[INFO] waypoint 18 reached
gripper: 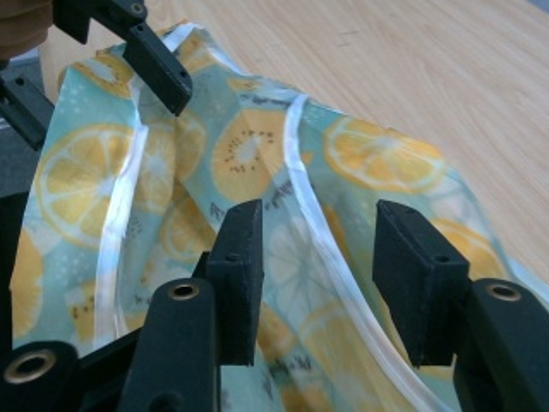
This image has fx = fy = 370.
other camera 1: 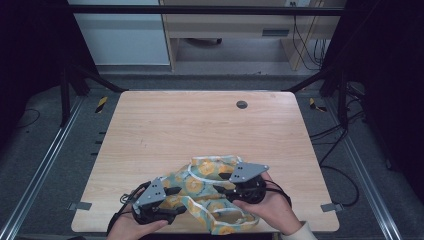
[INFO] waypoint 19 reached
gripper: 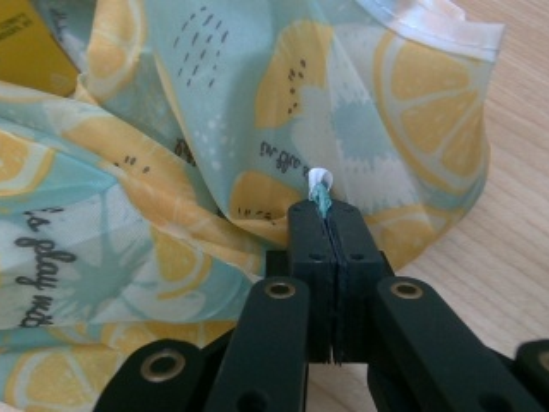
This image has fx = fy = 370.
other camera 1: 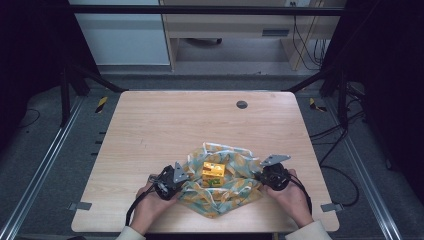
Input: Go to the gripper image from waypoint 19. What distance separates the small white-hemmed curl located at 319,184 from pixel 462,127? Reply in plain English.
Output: My estimate is 3.9 cm.
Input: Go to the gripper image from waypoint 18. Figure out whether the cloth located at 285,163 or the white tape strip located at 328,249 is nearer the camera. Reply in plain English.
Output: That's the white tape strip.
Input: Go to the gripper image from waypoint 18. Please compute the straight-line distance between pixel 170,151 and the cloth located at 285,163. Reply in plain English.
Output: Estimated: 6.9 cm.
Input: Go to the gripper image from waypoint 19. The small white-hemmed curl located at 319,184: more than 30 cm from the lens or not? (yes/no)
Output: no
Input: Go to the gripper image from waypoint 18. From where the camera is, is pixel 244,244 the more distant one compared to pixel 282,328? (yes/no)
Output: no
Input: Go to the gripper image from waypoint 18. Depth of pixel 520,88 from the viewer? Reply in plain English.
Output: The depth is 37.4 cm.
